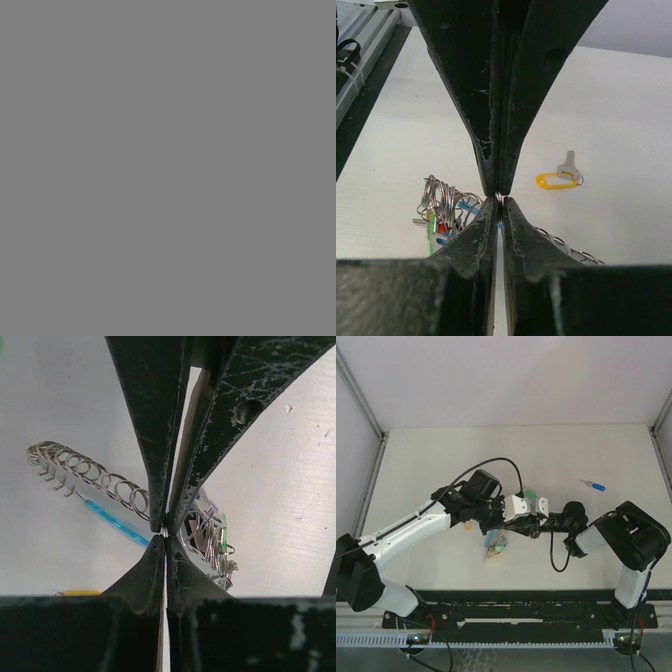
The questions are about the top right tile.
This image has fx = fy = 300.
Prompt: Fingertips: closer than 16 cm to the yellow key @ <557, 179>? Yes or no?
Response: No.

